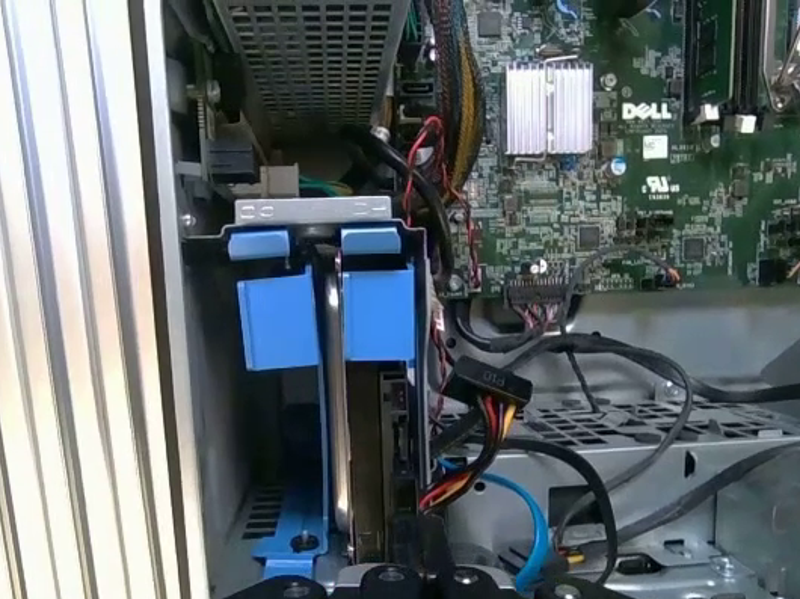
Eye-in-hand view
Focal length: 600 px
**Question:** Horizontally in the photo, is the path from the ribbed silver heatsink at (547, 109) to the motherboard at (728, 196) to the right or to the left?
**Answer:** right

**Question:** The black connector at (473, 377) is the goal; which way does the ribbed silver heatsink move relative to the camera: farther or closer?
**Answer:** closer

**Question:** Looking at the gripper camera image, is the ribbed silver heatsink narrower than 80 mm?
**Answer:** Yep

